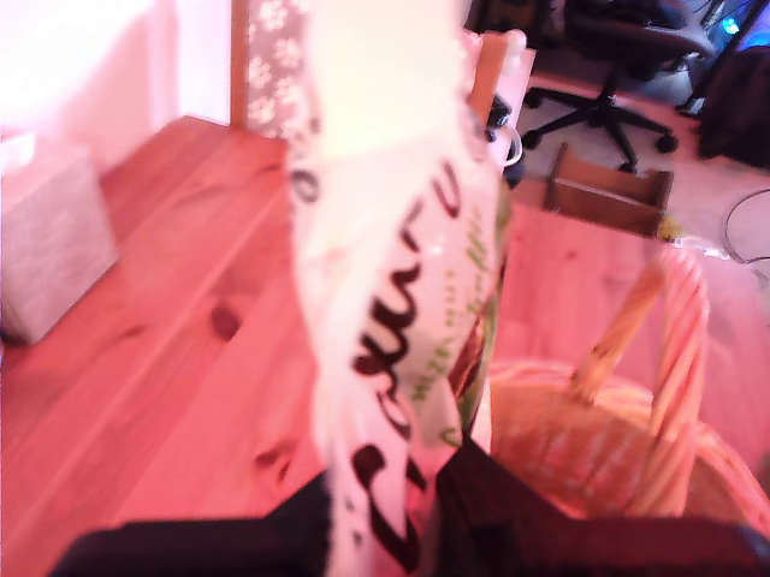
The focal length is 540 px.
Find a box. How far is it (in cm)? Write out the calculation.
Pixel: (60, 247)
Edge pixels: (59, 141), (59, 319)
Apparent span = 319 − 141 = 178 px
Physical span ≈ 14.9 cm
Distance from the camera = focal length × physical span / apparent span = 540 × 14.9 / 178 = 45.2 cm
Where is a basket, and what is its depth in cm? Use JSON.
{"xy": [603, 445], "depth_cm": 36.8}
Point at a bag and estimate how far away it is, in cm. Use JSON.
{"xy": [734, 129], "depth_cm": 226.7}
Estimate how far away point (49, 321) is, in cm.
46.0
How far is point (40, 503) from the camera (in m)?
0.367
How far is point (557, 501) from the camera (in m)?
0.393
